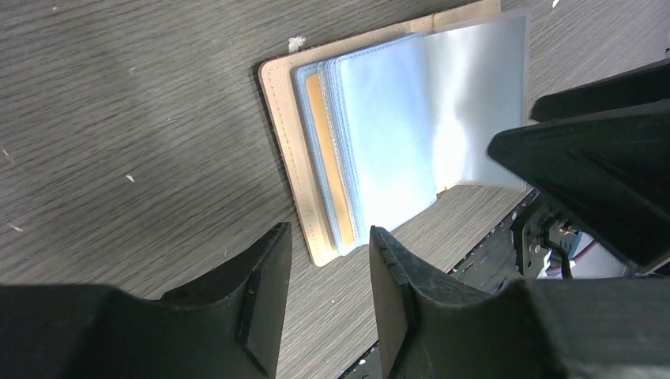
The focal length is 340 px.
pixel (53, 236) z distance from camera - 4.4 in
viewer distance to pixel (251, 225) - 6.1 in
pixel (112, 303)-pixel (374, 29) closer to camera - pixel (112, 303)
